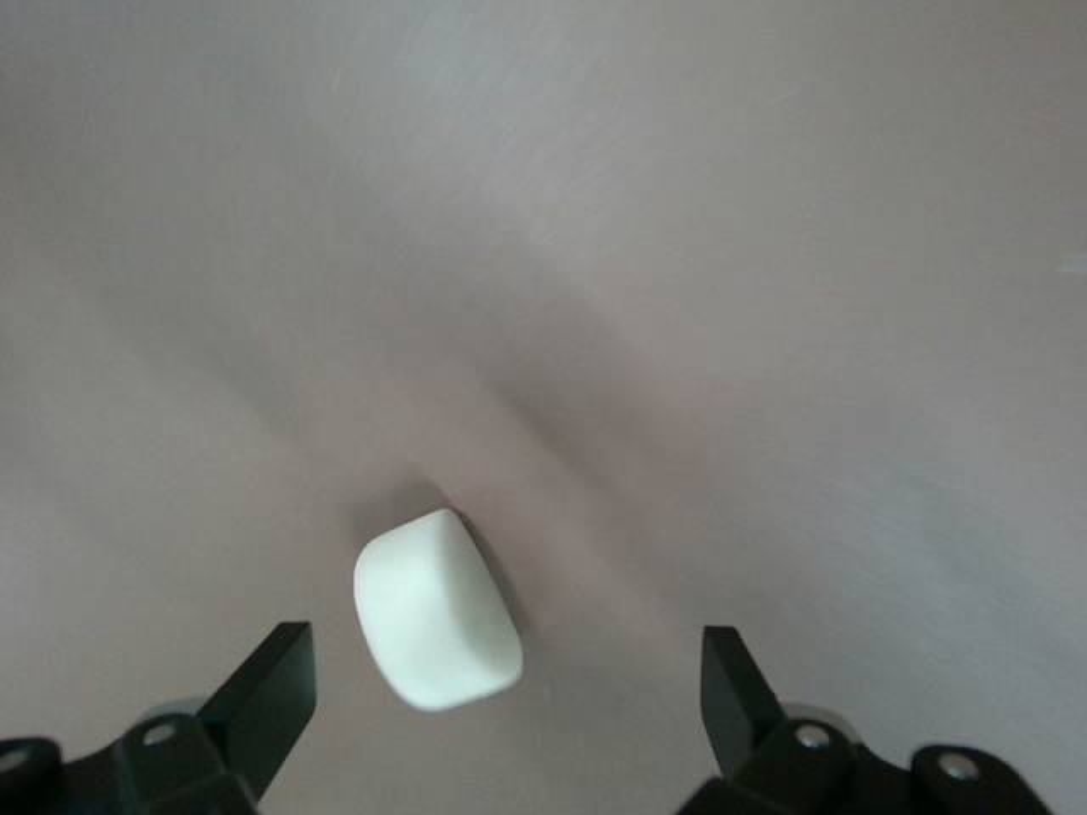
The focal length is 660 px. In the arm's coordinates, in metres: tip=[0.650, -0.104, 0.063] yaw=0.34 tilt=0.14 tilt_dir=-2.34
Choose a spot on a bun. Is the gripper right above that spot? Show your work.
Bun: at (433, 612)
Going straight down, the gripper lands at: (542, 567)
Offset right in the picture ≈ -0.032 m
Offset up in the picture ≈ -0.006 m
Picture right, in the arm's axes = (cos(yaw), sin(yaw)) = (cos(0.34), sin(0.34)) = (0.943, 0.333)
Picture up, in the arm's axes = (-sin(yaw), cos(yaw)) = (-0.333, 0.943)
Move = offset right × picture right + offset up × picture up = -0.032 × (0.943, 0.333) + (-0.006) × (-0.333, 0.943) = (-0.028, -0.016) m
New position = tip + move = (0.650, -0.104) + (-0.028, -0.016) = (0.622, -0.120) m
Distance to move = √((-0.028)² + (-0.016)²) = 0.032 m
Lined up (within 0.02 m)? 0.032 ≥ 0.02, so no
